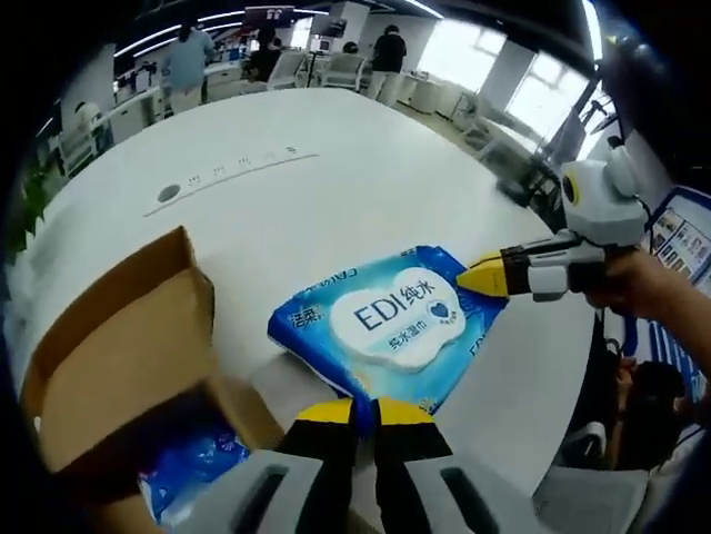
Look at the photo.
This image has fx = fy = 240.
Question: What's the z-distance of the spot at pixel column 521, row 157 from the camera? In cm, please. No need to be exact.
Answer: 137

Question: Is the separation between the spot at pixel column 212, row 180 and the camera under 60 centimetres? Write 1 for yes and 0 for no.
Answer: 1

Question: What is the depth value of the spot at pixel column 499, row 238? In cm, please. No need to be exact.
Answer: 34

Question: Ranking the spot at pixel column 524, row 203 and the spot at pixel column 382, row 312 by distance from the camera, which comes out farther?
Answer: spot at pixel column 524, row 203

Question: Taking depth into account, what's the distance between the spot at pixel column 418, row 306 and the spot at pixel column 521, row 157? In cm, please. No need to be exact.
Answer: 204

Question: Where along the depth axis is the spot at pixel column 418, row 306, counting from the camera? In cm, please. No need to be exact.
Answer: 16

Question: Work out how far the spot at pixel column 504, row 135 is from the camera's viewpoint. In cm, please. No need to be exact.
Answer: 129

